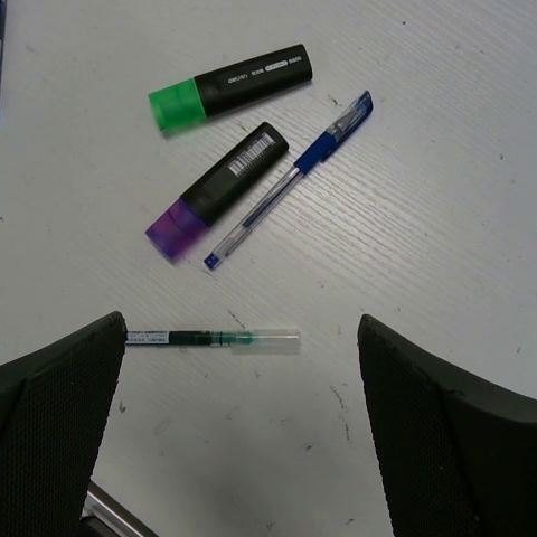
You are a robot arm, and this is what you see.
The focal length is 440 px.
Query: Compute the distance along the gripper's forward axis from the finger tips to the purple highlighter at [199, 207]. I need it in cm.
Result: roughly 12 centimeters
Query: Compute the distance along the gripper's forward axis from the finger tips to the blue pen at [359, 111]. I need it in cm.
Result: roughly 17 centimeters
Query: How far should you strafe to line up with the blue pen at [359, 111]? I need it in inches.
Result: 3 inches right
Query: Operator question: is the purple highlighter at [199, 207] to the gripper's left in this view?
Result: yes
